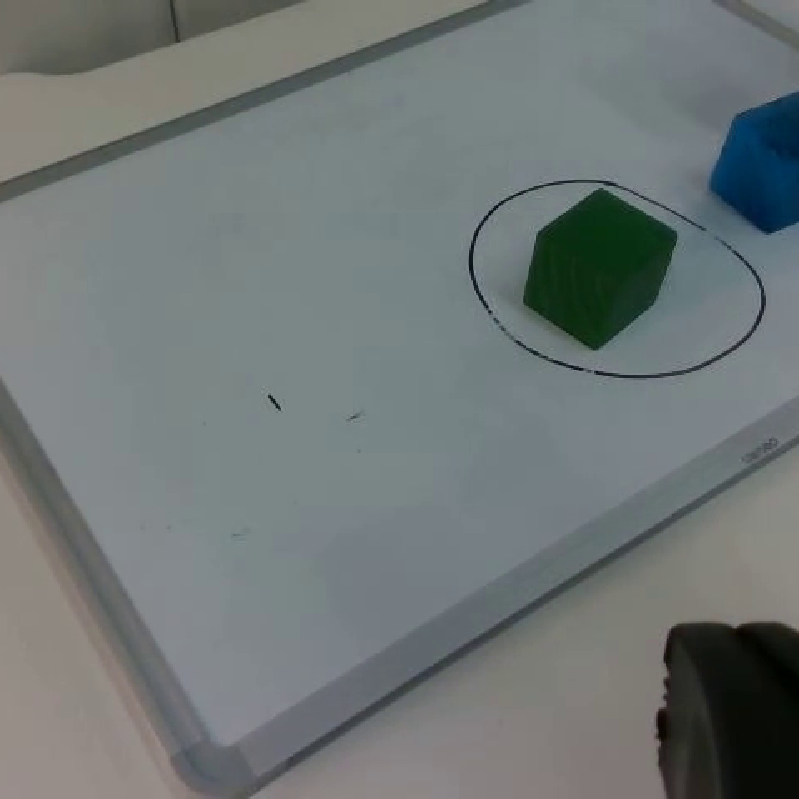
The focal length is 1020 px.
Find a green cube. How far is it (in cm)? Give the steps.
Pixel: (598, 267)
Opposite edges: (560, 328), (631, 206)
Size in pixels = √((631 − 560)² + (328 − 206)²) = 141 px
True size ≈ 6.8 cm
Depth = focal length × true size / size in pixels = 1020 × 6.8 / 141 = 49.2 cm
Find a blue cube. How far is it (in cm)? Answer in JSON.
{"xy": [783, 162], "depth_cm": 54.5}
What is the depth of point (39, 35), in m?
0.697
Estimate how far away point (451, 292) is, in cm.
54.5
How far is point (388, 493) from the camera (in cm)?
46.1
